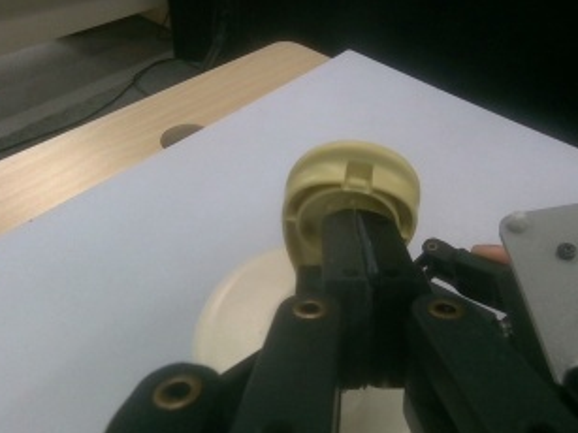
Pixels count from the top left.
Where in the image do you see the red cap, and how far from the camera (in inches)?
no red cap in this image
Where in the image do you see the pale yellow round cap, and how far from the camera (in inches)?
x=353, y=185, 4 inches
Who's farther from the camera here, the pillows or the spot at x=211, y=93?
not in view
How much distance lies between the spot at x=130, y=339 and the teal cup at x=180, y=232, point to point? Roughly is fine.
not found
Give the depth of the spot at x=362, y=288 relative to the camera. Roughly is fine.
around 3 inches
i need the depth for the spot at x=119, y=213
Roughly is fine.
around 12 inches
